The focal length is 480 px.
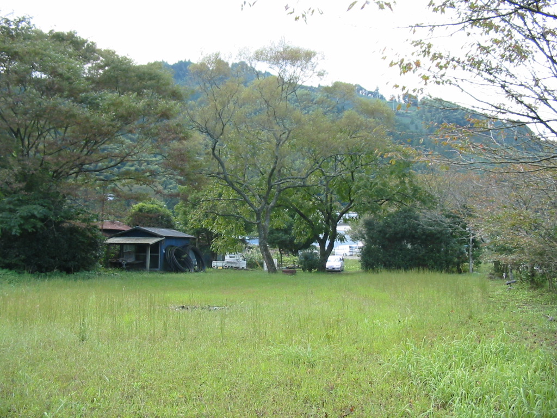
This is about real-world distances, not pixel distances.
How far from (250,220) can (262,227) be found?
57.3 inches

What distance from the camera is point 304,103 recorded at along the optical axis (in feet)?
84.1

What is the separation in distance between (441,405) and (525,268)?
11.6m

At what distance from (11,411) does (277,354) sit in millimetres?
2860

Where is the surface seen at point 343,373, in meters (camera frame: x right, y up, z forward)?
(0.72, -1.81, 5.27)

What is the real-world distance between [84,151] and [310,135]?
10.6m

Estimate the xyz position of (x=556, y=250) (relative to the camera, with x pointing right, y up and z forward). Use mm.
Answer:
(5208, -769, 8953)

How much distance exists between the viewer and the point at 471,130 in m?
5.64

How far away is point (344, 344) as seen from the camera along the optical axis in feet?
21.0

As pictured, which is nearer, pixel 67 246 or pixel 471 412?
pixel 471 412

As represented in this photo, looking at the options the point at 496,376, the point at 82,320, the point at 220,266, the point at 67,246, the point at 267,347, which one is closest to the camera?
the point at 496,376

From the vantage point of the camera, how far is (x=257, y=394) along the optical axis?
466 centimetres

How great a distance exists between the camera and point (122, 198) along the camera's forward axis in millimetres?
20297

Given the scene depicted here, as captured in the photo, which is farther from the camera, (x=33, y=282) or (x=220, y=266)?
(x=220, y=266)

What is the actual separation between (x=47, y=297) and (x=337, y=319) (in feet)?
20.5

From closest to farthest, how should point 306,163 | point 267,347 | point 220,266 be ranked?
1. point 267,347
2. point 306,163
3. point 220,266

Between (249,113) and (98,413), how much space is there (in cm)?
2086

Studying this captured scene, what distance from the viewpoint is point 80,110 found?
56.5 ft

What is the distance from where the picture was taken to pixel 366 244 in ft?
91.0

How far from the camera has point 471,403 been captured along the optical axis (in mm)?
4371

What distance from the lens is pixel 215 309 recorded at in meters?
9.48

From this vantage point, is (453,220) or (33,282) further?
(453,220)

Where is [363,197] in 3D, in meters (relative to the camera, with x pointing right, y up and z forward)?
(4.52, 0.59, 25.42)
